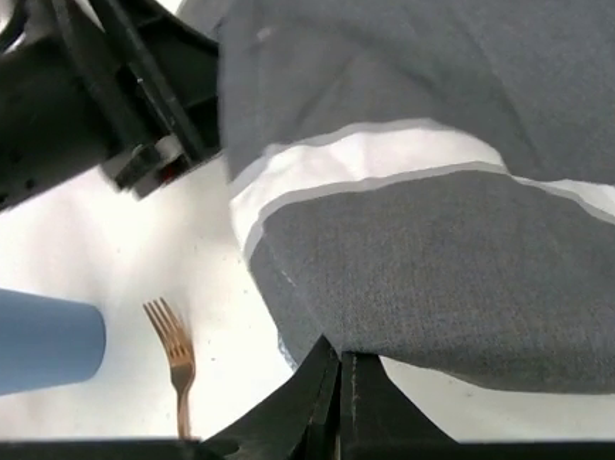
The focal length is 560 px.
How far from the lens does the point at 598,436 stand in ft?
0.639

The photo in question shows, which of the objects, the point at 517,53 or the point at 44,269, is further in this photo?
the point at 44,269

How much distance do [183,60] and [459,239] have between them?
6.14 inches

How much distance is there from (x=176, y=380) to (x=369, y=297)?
0.833ft

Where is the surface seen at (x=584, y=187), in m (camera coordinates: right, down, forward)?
(0.106, -0.017, 0.207)

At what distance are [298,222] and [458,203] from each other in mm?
49

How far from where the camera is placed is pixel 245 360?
32.3 centimetres

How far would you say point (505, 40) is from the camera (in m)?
0.242

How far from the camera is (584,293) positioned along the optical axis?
0.155 m

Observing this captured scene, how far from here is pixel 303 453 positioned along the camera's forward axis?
70mm

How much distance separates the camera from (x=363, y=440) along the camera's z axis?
74 mm

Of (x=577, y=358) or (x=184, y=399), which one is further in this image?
(x=184, y=399)

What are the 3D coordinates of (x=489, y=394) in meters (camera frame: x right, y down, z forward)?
(0.077, 0.069, 0.226)

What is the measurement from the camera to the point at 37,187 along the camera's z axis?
0.786 feet

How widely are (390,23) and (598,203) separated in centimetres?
13.6

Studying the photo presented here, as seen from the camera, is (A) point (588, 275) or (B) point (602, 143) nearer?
(A) point (588, 275)

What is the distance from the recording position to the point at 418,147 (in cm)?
18.1

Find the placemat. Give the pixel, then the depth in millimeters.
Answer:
(506, 266), 155 millimeters
